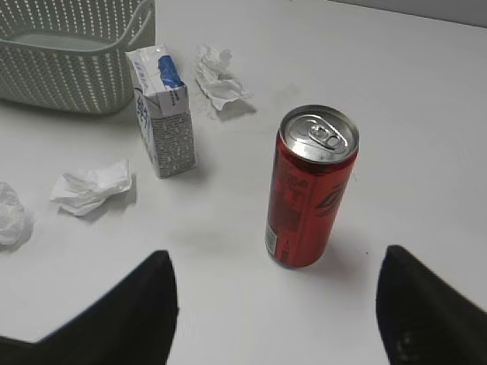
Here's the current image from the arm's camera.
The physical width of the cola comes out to 2.1 in.
